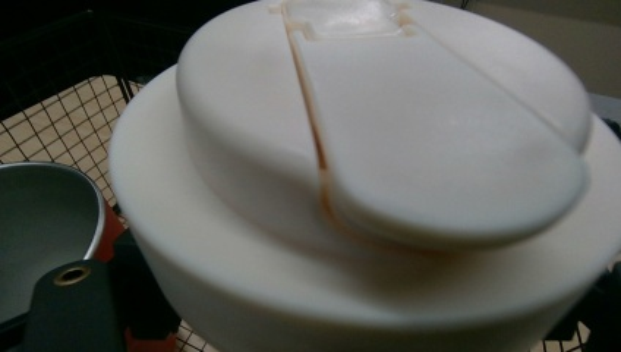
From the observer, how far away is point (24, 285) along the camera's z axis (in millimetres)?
166

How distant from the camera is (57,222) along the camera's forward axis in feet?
0.52

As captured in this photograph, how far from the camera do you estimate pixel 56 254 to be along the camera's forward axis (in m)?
0.17

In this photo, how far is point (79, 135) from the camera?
0.38m

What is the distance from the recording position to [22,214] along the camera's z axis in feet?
0.49

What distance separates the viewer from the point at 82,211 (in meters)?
0.15

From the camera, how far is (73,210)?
156mm

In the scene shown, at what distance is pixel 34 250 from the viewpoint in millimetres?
162
